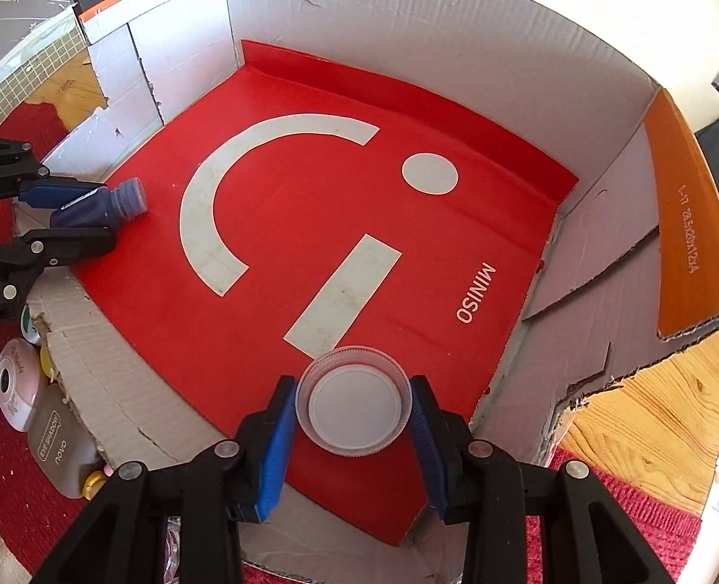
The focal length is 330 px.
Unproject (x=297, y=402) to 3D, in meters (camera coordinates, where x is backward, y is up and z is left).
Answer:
(-0.112, -0.039, 0.022)

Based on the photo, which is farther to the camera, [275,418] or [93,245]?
[93,245]

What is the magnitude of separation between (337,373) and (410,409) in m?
0.031

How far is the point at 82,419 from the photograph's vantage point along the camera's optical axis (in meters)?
0.075

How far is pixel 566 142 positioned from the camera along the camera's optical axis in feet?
0.462

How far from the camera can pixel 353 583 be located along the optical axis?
64 millimetres

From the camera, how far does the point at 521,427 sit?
0.096 metres

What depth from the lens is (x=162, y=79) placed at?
165mm

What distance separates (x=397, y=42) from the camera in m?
0.152

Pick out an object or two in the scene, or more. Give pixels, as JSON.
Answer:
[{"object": "round clear plastic jar", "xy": [353, 399]}, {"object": "eye-shadow case", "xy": [54, 442]}]

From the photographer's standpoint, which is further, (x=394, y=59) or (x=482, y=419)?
(x=394, y=59)

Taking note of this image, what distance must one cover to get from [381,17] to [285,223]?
0.443 ft

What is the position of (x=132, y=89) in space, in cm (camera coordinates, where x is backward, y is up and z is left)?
(-15.2, 13.7, 15.0)

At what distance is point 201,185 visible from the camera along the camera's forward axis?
6.62 inches

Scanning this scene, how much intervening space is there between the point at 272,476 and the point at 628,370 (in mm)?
94

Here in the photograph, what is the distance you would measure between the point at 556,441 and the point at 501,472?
0.102 ft

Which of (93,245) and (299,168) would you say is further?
(299,168)

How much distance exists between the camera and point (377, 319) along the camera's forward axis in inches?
5.62
